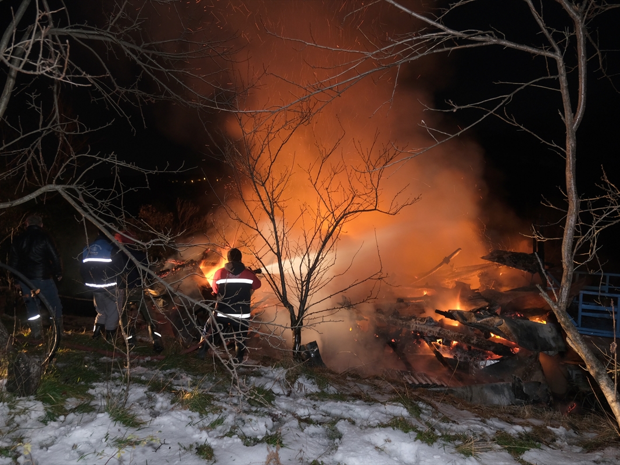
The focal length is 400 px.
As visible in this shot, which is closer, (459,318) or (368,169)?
(368,169)

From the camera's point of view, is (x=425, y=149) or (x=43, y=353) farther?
(x=43, y=353)

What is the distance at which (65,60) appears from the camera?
7.96 feet

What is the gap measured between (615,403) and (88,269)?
626cm

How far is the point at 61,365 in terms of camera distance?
13.3ft

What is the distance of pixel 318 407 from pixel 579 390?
582 cm

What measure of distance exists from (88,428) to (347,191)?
1070 cm

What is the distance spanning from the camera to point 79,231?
14.4 meters

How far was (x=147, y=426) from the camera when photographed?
3.04 m

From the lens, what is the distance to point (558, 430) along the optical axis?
415 cm

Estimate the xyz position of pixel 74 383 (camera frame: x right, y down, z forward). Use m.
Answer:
(-2.15, 1.37, 3.62)

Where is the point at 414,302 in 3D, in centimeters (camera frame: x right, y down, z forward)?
(272, 183, 1067)

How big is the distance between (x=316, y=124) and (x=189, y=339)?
5.22 meters

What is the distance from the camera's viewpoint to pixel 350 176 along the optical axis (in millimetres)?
5734

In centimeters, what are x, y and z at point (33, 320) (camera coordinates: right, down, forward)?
(-363, 116, 521)

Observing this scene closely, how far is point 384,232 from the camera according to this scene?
16.1 m

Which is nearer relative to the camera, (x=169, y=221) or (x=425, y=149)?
(x=425, y=149)

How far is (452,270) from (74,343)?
439 inches

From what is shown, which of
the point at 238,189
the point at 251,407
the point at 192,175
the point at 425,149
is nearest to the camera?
the point at 425,149

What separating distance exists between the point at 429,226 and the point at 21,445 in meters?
15.0

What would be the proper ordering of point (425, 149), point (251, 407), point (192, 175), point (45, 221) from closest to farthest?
1. point (425, 149)
2. point (251, 407)
3. point (45, 221)
4. point (192, 175)

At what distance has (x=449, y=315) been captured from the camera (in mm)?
8568

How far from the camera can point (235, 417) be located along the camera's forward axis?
11.2 ft
